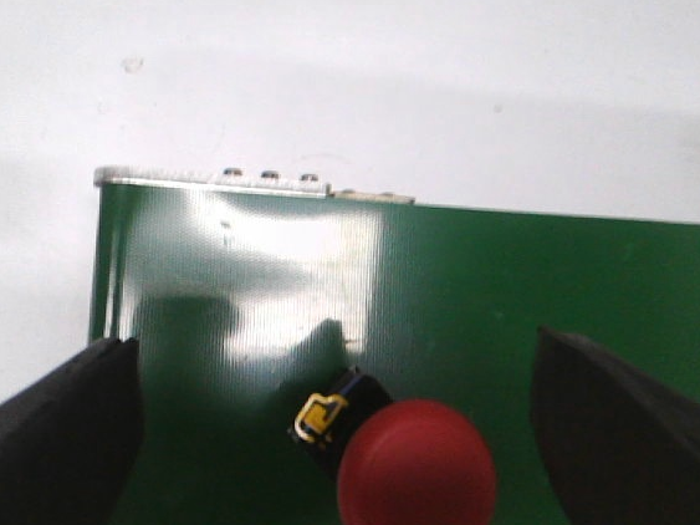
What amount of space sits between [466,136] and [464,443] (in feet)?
0.637

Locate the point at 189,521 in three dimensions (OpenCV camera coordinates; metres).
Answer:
(-0.052, 0.083, 0.200)

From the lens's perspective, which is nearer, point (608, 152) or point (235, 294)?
point (235, 294)

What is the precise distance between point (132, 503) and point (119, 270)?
74 mm

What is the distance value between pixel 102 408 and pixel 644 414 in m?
0.078

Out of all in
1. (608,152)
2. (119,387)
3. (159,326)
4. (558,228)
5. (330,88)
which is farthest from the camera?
(608,152)

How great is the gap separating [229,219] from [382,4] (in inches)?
6.31

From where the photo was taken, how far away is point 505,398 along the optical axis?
228 mm

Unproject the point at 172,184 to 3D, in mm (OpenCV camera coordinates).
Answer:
(-60, -26, 206)

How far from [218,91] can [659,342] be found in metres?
0.217

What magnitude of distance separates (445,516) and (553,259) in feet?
0.406

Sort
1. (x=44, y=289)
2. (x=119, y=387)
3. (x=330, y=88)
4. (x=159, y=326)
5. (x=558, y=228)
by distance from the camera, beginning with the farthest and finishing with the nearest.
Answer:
1. (x=330, y=88)
2. (x=44, y=289)
3. (x=558, y=228)
4. (x=159, y=326)
5. (x=119, y=387)

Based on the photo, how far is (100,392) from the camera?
0.311 ft

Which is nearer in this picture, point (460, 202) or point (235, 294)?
point (235, 294)

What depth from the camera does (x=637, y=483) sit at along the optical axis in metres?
0.084

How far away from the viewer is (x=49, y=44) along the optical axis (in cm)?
26.7

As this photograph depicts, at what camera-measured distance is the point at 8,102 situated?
26.1cm

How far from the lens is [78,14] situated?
10.66 inches

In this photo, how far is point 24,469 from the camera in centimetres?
7.4

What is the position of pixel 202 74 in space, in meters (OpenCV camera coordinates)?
(-0.069, -0.088, 0.281)

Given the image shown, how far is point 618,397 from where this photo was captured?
0.292ft

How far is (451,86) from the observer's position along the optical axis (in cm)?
30.9

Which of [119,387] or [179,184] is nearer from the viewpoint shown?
[119,387]
